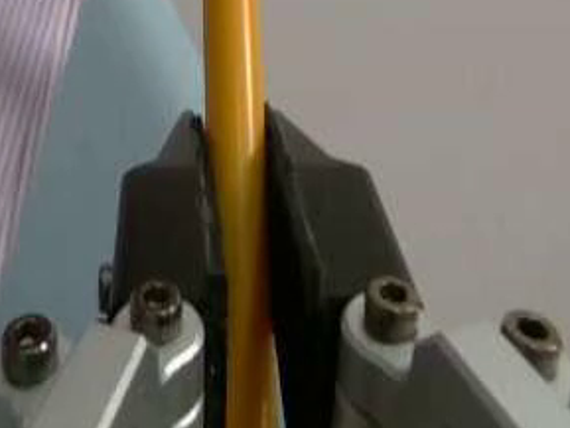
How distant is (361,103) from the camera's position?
0.668 metres

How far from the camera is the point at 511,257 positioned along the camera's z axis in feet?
2.359

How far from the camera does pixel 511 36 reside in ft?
2.217

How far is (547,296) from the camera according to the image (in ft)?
2.389

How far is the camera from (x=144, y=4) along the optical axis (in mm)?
514

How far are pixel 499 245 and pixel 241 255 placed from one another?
2.099 ft

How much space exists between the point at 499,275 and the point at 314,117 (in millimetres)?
236

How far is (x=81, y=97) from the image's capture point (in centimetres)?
50.2

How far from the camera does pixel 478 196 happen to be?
0.705 m

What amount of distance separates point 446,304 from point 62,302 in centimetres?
40.8

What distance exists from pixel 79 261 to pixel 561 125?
487mm

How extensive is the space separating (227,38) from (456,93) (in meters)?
0.589

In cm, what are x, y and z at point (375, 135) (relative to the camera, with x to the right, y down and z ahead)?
(8.9, -6.1, 67.5)

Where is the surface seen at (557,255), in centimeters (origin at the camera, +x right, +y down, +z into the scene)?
(27.6, 3.0, 72.2)

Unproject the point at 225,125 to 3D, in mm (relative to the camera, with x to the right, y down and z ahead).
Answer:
(-12, -13, 124)

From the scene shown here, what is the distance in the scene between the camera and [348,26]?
0.653 metres

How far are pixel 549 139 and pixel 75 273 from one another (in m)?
0.481

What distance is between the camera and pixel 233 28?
128 mm
